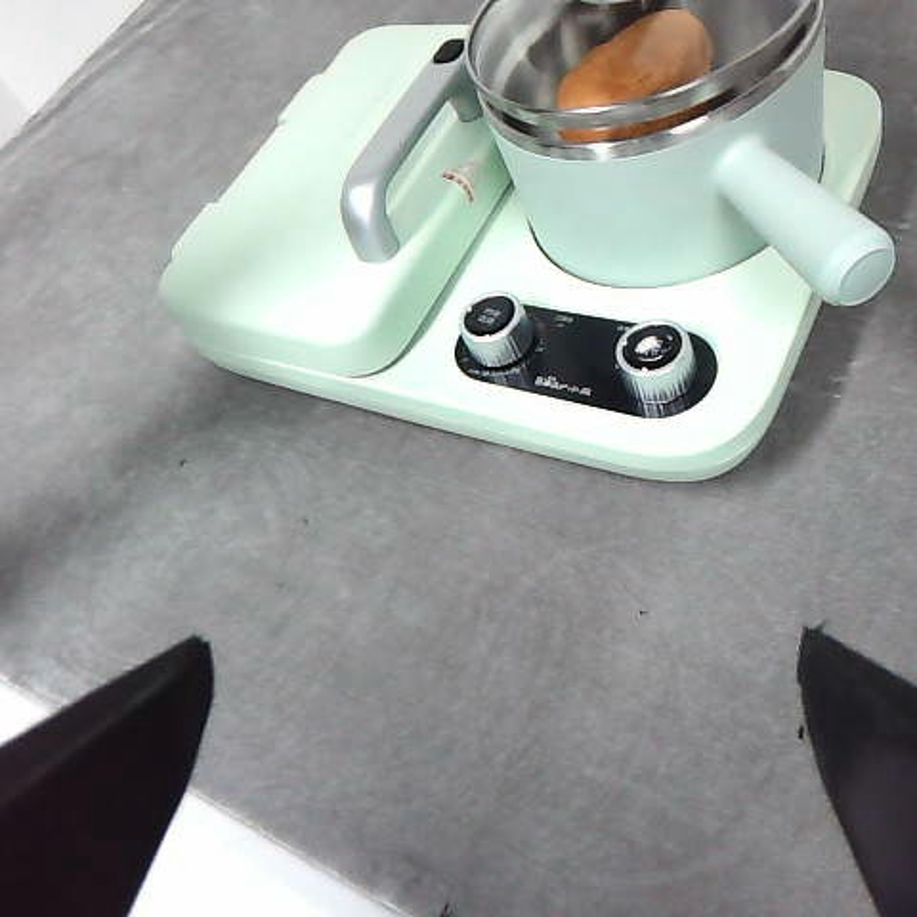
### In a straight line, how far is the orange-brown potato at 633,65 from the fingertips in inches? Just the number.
13.3

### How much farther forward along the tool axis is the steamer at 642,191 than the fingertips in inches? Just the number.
11.2

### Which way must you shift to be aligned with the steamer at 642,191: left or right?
right

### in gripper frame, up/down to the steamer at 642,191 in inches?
up: 1.7

